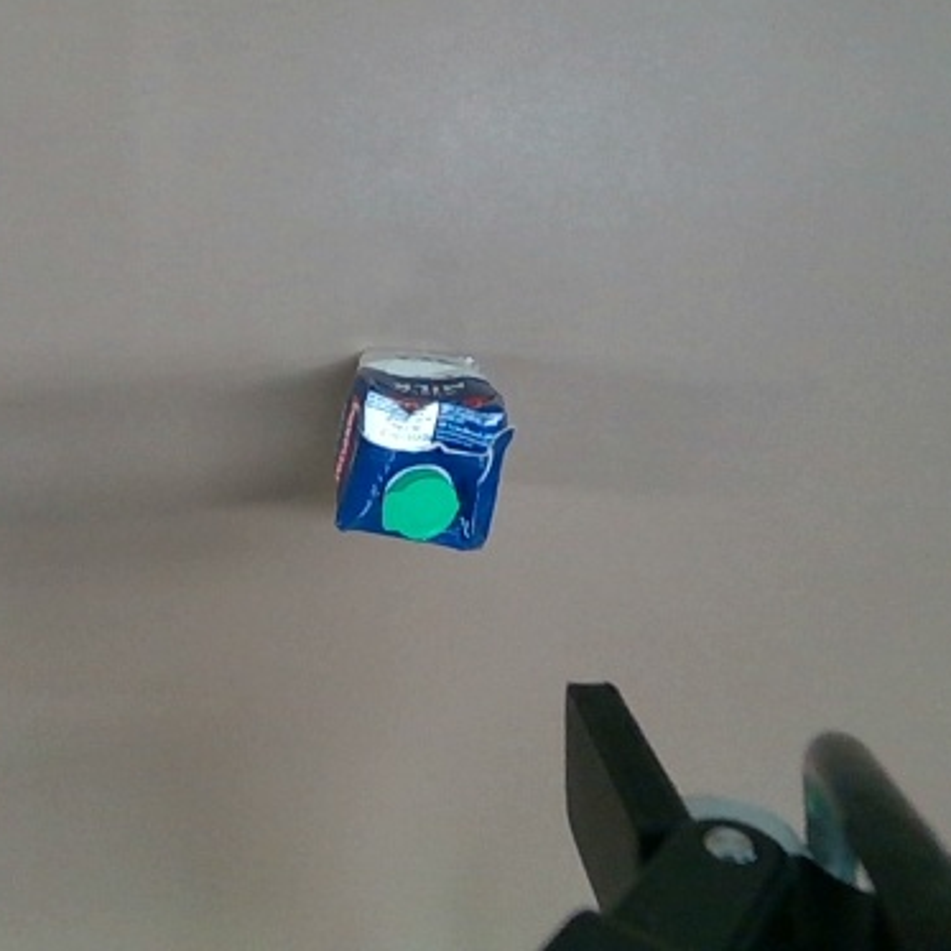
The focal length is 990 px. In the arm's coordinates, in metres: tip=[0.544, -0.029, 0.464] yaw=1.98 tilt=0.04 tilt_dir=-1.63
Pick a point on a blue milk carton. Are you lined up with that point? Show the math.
Blue milk carton: pixel (427, 434)
Spot straight below the gripper: (341, 364)
Gap right in the picture ≈ 0.042 m
Gap up in the picture ≈ -0.006 m
Picture right, in the arm's axes = (cos(yaw), sin(yaw)) = (cos(1.98), sin(1.98)) = (-0.398, 0.917)
Picture up, in the arm's axes = (-sin(yaw), cos(yaw)) = (-0.917, -0.398)
Move = gap right × picture right + gap up × picture up = 0.042 × (-0.398, 0.917) + (-0.006) × (-0.917, -0.398) = (-0.011, 0.041) m
Goal = tip + move = (0.544, -0.029) + (-0.011, 0.041) = (0.533, 0.012) m
Length of the move = √((-0.011)² + 0.041²) = 0.042 m
Lined up (within 0.02 m)? 0.042 ≥ 0.02, so no
